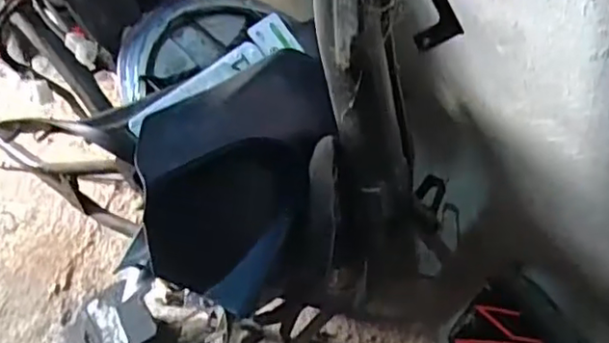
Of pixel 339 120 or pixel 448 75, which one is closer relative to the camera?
pixel 339 120

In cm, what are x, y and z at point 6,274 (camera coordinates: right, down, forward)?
(-42.1, 14.5, 89.4)

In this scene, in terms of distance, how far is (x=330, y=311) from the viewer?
0.648 meters

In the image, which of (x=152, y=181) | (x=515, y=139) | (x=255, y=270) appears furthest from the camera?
(x=515, y=139)

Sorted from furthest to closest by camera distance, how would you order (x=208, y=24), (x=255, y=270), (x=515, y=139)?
(x=208, y=24)
(x=515, y=139)
(x=255, y=270)

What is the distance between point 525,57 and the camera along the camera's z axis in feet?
1.984

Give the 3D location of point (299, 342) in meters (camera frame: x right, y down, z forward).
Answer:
(-0.005, 0.171, 0.634)

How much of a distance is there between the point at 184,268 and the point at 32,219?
22.41 inches

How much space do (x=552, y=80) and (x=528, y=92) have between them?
0.115 feet

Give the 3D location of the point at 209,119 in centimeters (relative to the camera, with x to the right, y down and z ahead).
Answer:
(-8.1, -4.4, 54.2)

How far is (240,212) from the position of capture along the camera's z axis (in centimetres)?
50.2

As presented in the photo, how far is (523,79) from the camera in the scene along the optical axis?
619 mm

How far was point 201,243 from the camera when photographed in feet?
1.628

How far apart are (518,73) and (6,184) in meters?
0.820

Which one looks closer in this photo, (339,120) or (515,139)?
(339,120)

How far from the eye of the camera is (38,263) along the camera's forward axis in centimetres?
90.2

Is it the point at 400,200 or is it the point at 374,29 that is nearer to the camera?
the point at 374,29

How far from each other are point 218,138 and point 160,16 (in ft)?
0.923

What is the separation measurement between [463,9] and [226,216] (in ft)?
1.088

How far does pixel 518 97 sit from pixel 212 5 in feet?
1.222

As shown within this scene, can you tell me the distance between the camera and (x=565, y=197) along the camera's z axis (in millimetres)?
654

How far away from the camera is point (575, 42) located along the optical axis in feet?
1.786

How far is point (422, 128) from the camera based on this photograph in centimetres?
82.9
